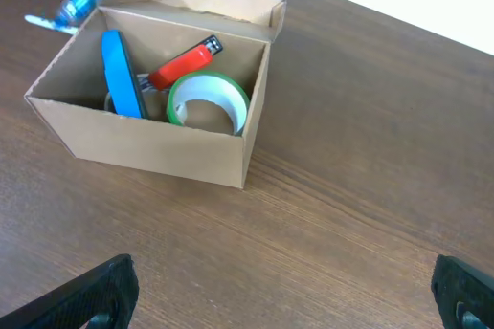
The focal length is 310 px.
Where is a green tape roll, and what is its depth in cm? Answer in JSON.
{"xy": [208, 86], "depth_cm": 36.1}
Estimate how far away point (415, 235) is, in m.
0.359
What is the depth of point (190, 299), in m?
0.291
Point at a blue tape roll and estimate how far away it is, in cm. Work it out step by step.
Pixel: (123, 84)
Edge pixels: (106, 80), (133, 72)
Size in pixels = √((133 − 106)² + (80 − 72)²) = 28 px
Real size ≈ 2.7 cm
Distance from the camera = focal length × real size ÷ size in pixels = 310 × 2.7 ÷ 28 = 29.9 cm
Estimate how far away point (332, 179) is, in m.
0.382
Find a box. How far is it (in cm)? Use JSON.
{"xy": [166, 15], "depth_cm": 35.9}
